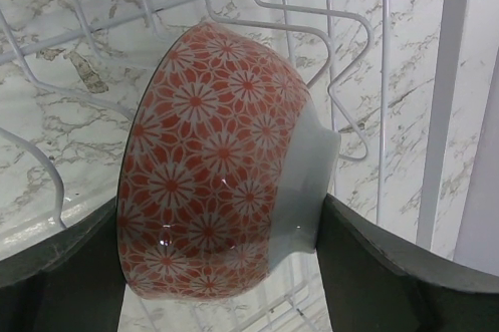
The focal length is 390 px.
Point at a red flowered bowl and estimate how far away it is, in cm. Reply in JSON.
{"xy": [210, 176], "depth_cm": 11.2}
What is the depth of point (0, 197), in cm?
20.4
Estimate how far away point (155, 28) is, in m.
0.211
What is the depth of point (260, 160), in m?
0.117
